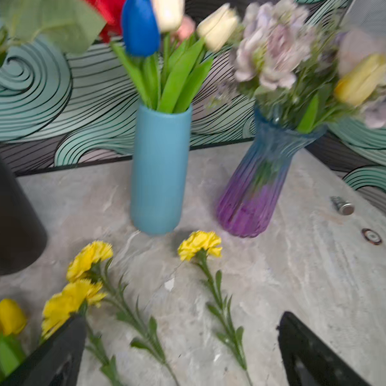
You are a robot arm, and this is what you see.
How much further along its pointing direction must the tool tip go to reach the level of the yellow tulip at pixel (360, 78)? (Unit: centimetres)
18.0 cm
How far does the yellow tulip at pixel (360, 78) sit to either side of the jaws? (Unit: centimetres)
Right by 17.9 cm
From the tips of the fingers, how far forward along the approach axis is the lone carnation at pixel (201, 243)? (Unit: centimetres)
22.4 cm
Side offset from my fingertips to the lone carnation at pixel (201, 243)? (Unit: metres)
Right by 0.032 m
